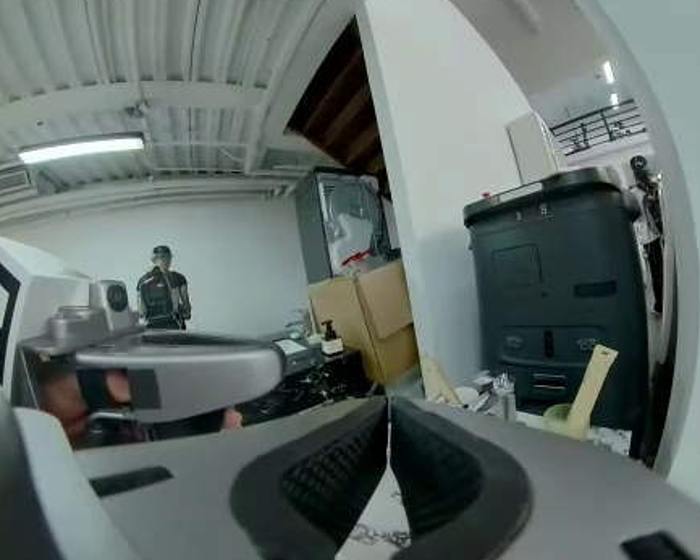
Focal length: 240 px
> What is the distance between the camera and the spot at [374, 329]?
0.92 meters.
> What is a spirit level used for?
A spirit level is used to check whether a surface is perfectly horizontal or vertical.
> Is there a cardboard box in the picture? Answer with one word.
Yes
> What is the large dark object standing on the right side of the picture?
A dark plastic bin
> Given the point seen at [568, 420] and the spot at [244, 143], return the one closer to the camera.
The point seen at [568, 420].
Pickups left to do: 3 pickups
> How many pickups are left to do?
There are 3 pickups left to do.
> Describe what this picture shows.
A wide-angle view past a grey gripper shows a white-walled room with a person standing at the back, a cardboard box, a soap dispenser on a counter and a large dark bin.
